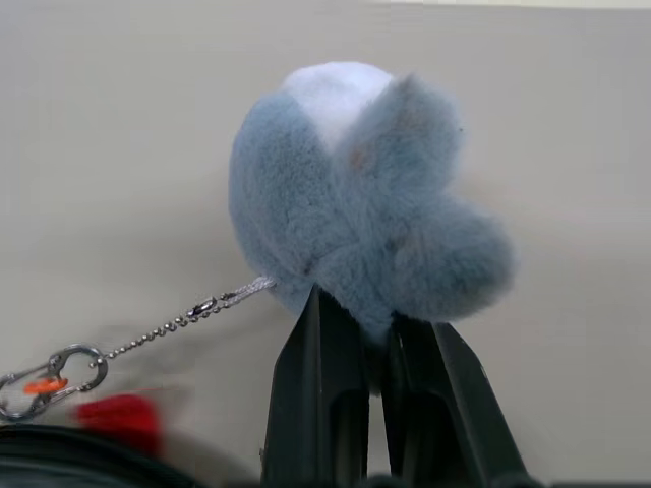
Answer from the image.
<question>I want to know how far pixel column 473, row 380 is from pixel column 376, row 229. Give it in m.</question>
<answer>Somewhere around 0.029 meters.</answer>
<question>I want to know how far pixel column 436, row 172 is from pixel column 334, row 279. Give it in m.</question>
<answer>Somewhere around 0.026 meters.</answer>
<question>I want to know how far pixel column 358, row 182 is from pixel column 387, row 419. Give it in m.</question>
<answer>Somewhere around 0.042 meters.</answer>
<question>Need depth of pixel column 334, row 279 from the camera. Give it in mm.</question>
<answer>Estimated at 73 millimeters.</answer>
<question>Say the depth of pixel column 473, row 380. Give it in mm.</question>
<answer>Close to 62 millimeters.</answer>
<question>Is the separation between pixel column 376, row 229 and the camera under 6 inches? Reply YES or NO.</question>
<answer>YES</answer>
